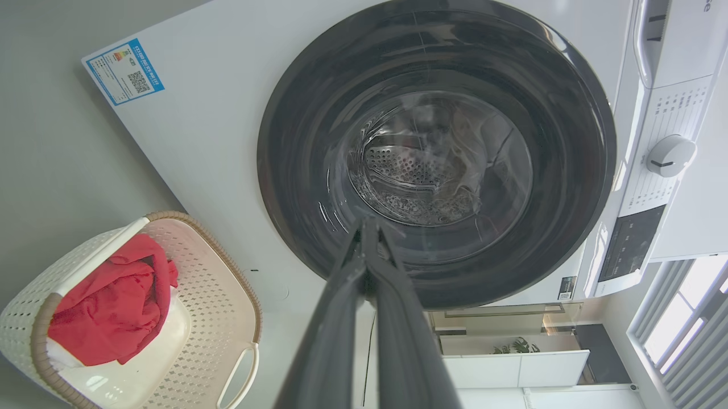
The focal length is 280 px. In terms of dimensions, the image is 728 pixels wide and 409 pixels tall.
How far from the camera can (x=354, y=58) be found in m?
0.312

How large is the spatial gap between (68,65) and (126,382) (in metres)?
0.484

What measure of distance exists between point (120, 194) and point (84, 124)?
0.115 m

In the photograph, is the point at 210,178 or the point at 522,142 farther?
the point at 210,178

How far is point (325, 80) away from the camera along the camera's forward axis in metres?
0.329

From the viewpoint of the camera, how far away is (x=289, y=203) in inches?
16.64

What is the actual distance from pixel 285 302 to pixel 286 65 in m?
0.472

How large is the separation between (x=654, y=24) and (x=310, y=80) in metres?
0.379

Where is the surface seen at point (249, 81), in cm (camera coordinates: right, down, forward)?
(-15.2, -18.0, 36.1)

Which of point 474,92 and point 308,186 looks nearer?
point 474,92

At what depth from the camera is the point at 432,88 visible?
1.088ft

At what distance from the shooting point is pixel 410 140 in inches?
16.20

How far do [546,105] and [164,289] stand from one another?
1.717 feet

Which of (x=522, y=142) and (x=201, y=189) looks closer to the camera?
(x=522, y=142)

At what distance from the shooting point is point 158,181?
500 millimetres

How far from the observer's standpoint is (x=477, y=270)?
1.560 ft

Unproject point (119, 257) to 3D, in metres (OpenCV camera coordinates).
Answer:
(-0.302, 0.048, 0.330)

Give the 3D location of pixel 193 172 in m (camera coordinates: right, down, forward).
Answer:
(-0.284, -0.075, 0.454)

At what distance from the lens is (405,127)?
1.287 ft

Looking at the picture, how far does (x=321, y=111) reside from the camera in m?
0.354

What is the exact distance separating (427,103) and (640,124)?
0.264m
